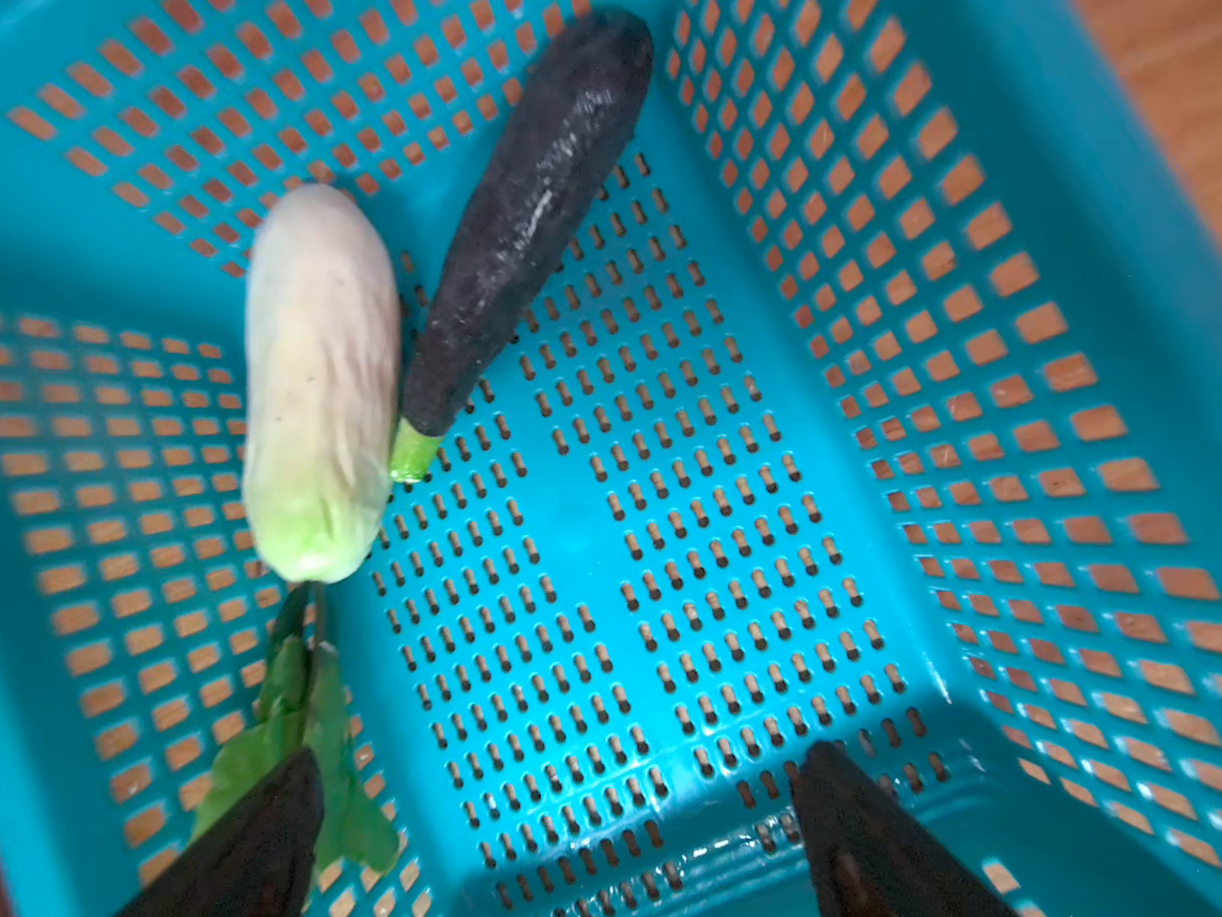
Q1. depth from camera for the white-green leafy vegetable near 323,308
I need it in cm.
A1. 17.8 centimeters

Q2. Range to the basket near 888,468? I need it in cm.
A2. 18.1 centimeters

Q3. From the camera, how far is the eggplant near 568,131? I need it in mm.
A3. 174 millimeters

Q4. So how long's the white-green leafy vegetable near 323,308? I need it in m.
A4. 0.126 meters

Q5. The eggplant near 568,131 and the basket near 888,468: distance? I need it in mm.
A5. 149 millimeters

